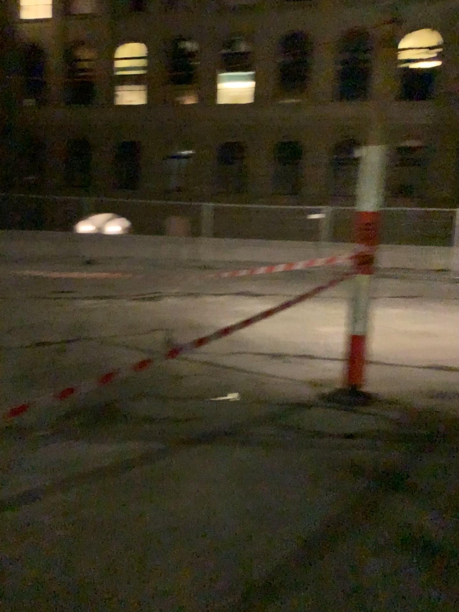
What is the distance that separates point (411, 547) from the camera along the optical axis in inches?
86.3

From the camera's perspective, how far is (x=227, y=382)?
172 inches

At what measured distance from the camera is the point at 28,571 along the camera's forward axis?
201 centimetres

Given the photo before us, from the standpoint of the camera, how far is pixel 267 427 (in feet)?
11.3

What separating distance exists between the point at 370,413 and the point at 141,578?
2254 mm

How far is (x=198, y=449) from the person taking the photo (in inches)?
122

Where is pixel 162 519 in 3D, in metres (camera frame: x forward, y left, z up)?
(2.38, 0.31, -1.02)

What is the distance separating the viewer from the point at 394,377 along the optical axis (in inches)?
182

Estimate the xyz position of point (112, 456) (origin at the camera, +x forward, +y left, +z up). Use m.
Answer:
(3.00, 0.68, -0.93)

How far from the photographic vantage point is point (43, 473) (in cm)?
280

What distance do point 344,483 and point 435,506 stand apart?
0.46 metres

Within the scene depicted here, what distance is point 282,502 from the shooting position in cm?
253

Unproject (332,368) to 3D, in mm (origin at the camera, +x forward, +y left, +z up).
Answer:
(4809, -980, -651)

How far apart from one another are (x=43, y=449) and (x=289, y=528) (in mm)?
1605

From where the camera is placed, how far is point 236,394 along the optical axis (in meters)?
4.08

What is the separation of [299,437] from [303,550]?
1.16 meters

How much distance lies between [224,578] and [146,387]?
7.73ft
